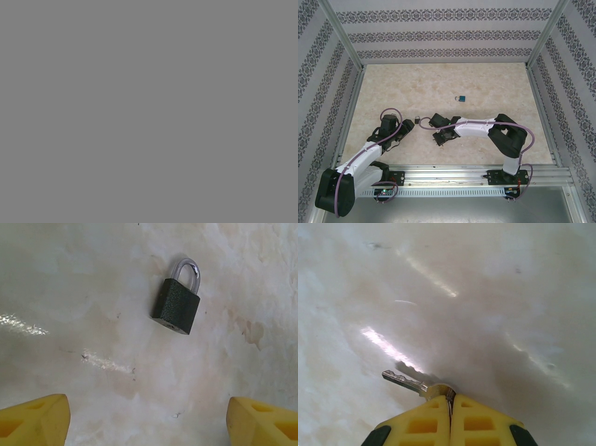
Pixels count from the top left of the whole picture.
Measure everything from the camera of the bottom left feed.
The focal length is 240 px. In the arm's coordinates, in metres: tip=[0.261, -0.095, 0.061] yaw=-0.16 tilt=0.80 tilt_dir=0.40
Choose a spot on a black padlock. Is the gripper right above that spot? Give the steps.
Black padlock: pixel (177, 305)
Where the gripper would land: (89, 378)
Gap right in the picture ~ 0.057 m
Gap up in the picture ~ 0.041 m
Picture right, in the arm's axes = (cos(yaw), sin(yaw)) = (cos(-0.16), sin(-0.16)) = (0.987, -0.159)
Picture up, in the arm's axes = (-sin(yaw), cos(yaw)) = (0.159, 0.987)
Move = gap right * picture right + gap up * picture up = 0.057 * (0.987, -0.159) + 0.041 * (0.159, 0.987) = (0.063, 0.031) m
Target = tip + move = (0.261, -0.095) + (0.063, 0.031) = (0.324, -0.064) m
Distance to move = sqrt(0.063**2 + 0.031**2) = 0.070 m
Lined up (within 0.02 m)? 0.070 >= 0.02, so no
